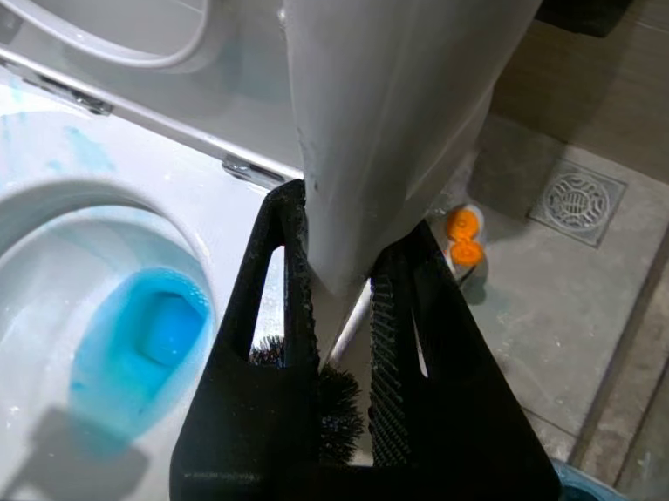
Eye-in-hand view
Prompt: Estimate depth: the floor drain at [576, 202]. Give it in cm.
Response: 78.3 cm

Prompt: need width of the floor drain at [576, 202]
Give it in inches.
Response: 3.8 in

